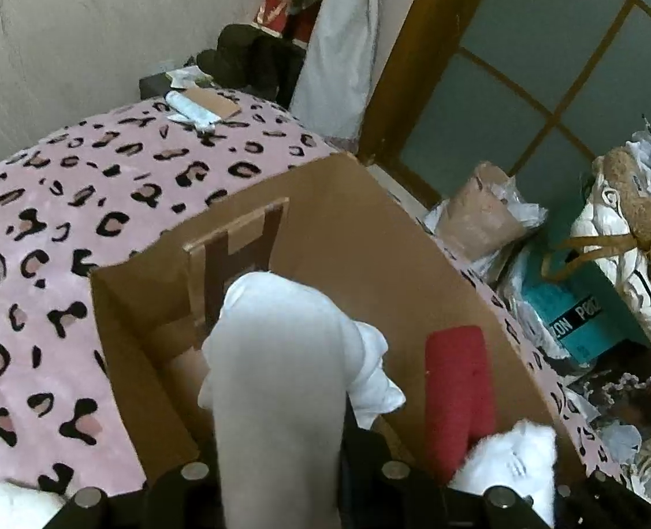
Prompt: Could you tell me how far apart the point at (253, 165) and the white sock at pixel (276, 387) really are?
Response: 14.2 inches

Prompt: Could you tell me how far apart the open cardboard box at pixel (363, 249) and the point at (462, 406) really are?
Response: 4.7 inches

Prompt: Could you tell me how far apart the point at (336, 161) and the point at (323, 32) really are?
Response: 39.9 inches

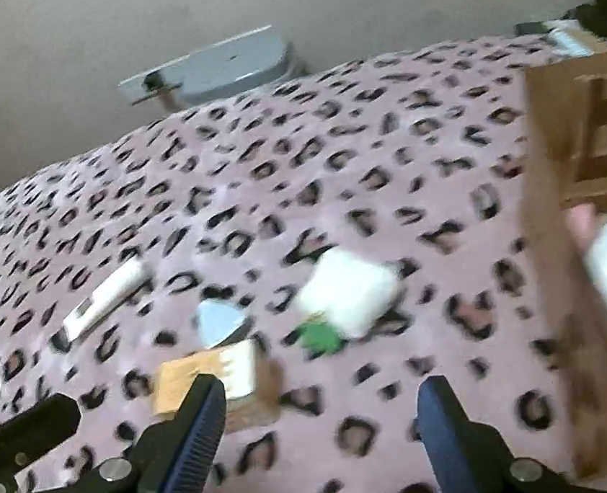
Prompt: Could you tell me how far apart the point at (336, 460) and the grey bin at pixel (220, 67) really are?
Response: 37.5 inches

Prompt: Could you tell me how far apart the point at (52, 83) and the point at (306, 96) really are?
Response: 42.9 inches

Prompt: Could you tell me how far apart the point at (524, 473) and the point at (354, 470) really are?
Response: 8.7 inches

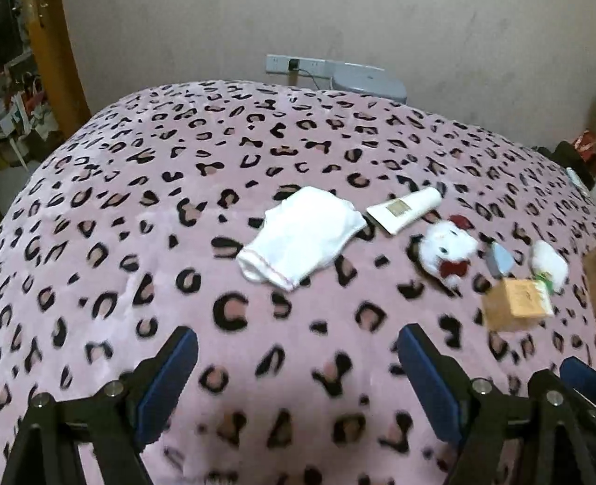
Prompt: Could you tell me how far apart the point at (159, 226) and the point at (310, 410) really are?
Response: 9.6 inches

Prompt: Could you tell me how far apart the point at (529, 349) and the power strip at pixel (290, 64) really are?
Response: 48.9 inches

Prompt: Could you tell me how far apart the point at (429, 46) and the point at (133, 333) really are?
Response: 51.4 inches

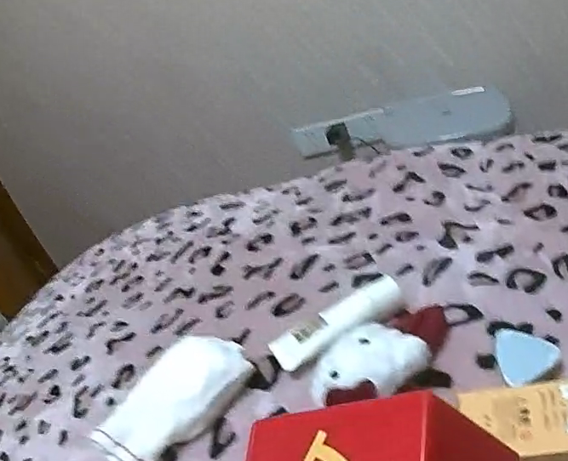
Prompt: Could you tell me how far apart the point at (141, 90) and the point at (353, 98) really are?
Response: 24.0 inches

Prompt: Could you tell me how far apart the point at (383, 176) and the point at (98, 111) really are?
Response: 46.9 inches

Prompt: Could you tell me how far apart the point at (400, 101) and the point at (262, 123) really are?
Response: 14.7 inches

